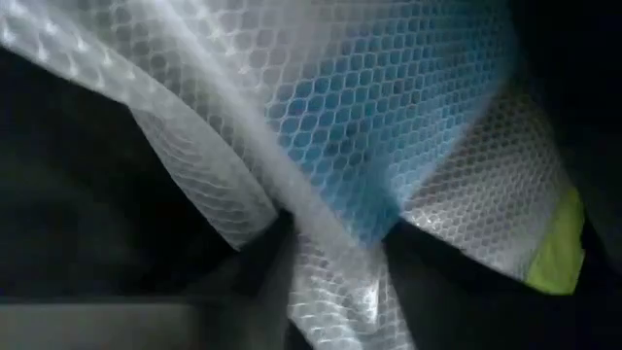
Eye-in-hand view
Operator: how far is the spot at 473,89 from the spot at 499,35 in real life
In metres, please.
Robot: 0.023 m
Operator: What distance separates the spot at 473,89 from the camera? In metres, please.
Robot: 0.118 m
Operator: Estimate depth: the spot at 321,155. In metres, please.
Robot: 0.098 m
